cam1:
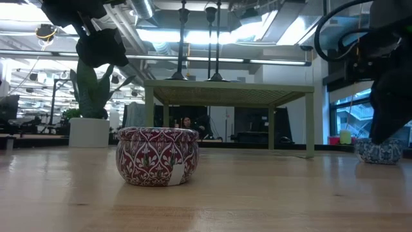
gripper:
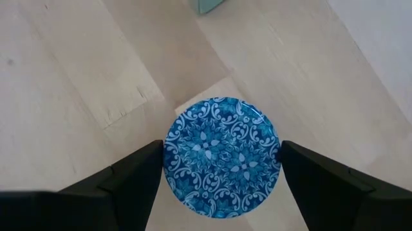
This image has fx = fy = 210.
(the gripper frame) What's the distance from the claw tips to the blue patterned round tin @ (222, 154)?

0.7 centimetres

